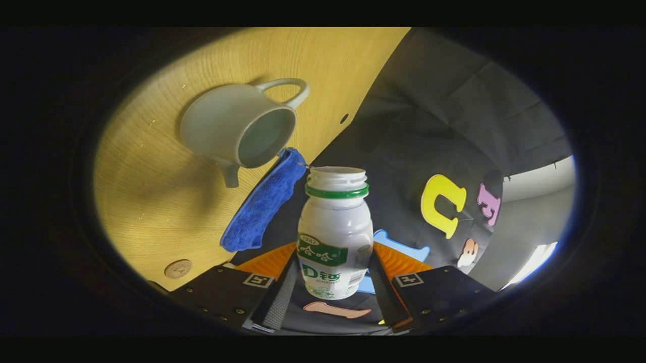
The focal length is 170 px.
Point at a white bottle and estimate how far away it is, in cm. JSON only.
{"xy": [335, 223], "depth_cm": 9.9}
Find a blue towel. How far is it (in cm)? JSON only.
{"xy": [272, 192], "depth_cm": 33.5}
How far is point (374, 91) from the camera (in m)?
0.749
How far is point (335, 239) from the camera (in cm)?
10.0
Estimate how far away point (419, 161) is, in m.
0.631
